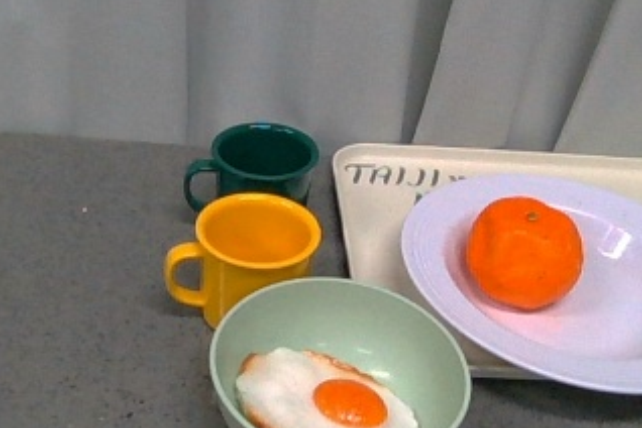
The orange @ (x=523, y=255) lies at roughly 51.3 cm from the camera.
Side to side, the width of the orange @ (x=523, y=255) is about 7.3 cm.
